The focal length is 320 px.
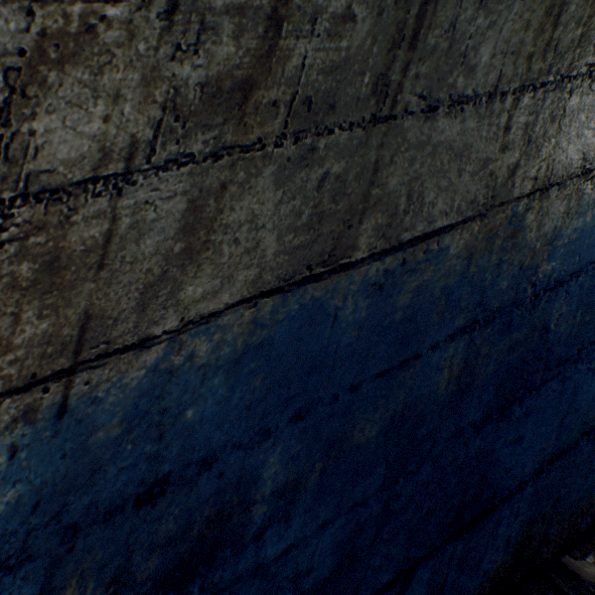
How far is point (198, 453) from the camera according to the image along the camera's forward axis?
63cm

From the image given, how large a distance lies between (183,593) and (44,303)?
615 millimetres

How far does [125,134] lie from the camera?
1.83ft

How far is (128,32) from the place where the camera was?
1.77 feet

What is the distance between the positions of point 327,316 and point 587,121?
38.4 inches

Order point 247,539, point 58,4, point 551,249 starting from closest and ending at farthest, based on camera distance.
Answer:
point 58,4 < point 247,539 < point 551,249

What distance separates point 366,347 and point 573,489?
3.08 ft

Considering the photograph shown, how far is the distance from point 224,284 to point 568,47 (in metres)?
1.13

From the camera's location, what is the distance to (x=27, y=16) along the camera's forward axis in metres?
0.50

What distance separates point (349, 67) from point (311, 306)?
50cm

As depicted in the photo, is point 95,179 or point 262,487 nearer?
point 95,179

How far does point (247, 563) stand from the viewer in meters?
0.68

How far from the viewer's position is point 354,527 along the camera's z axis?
756 mm

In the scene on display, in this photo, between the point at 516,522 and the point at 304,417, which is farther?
the point at 516,522

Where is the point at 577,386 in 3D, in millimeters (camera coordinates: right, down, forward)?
(880, 278, 982)

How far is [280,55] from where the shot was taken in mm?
622

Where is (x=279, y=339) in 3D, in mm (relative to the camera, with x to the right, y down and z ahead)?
(-36, 88, 666)

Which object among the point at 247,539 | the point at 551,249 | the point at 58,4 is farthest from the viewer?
the point at 551,249

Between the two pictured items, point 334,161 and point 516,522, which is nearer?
point 334,161

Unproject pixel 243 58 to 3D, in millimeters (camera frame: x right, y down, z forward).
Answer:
(-99, -438, 601)

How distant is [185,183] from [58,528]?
0.64 m

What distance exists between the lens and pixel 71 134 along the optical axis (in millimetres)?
533

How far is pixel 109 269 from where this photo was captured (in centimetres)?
56
